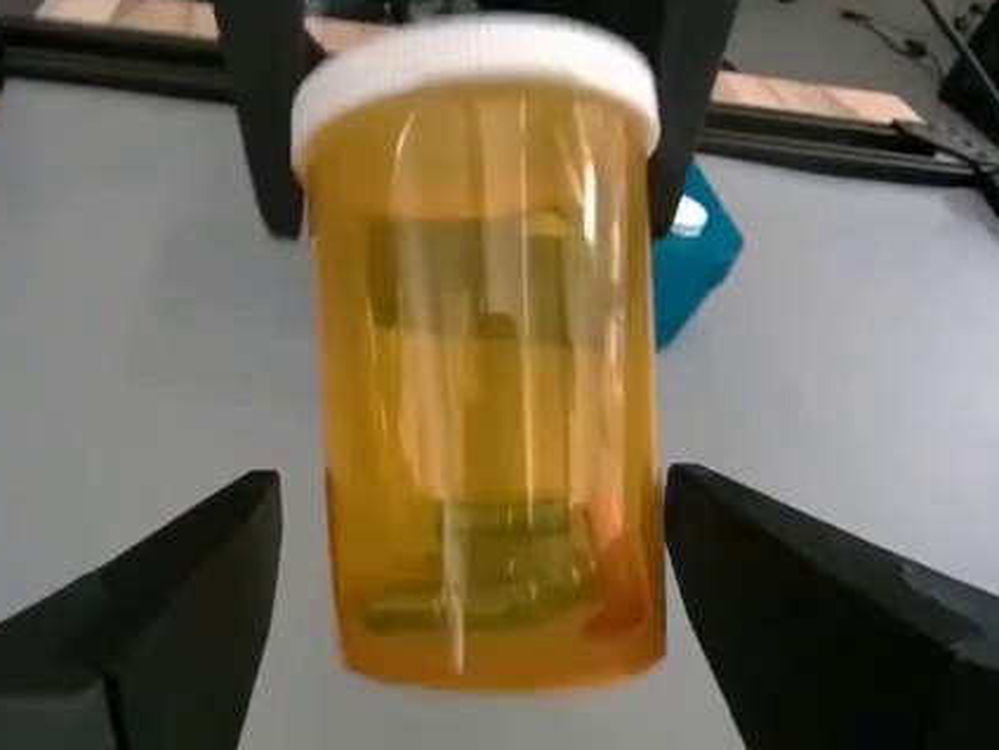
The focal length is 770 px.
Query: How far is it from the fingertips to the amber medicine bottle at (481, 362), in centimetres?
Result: 3.4 centimetres
